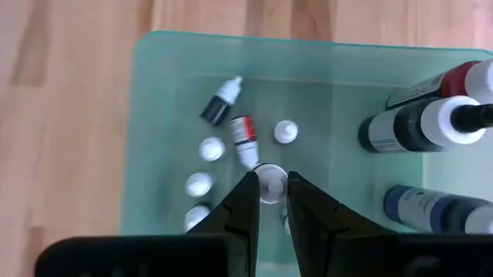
Suppose the small bottle @ (466, 81) and the white cap @ (211, 149) swapped positions. From the camera's view, which side of the white cap @ (211, 149) would the small bottle @ (466, 81) sit on, left or right?
left

To stack the white cap @ (211, 149) on top of the small bottle @ (466, 81), which way across the picture must the white cap @ (211, 149) be moved, left or right?
right

Reading the photo as a north-up map, which of the small bottle @ (466, 81) or the white cap @ (211, 149) would you reach first when walking in from its southern edge?
the white cap

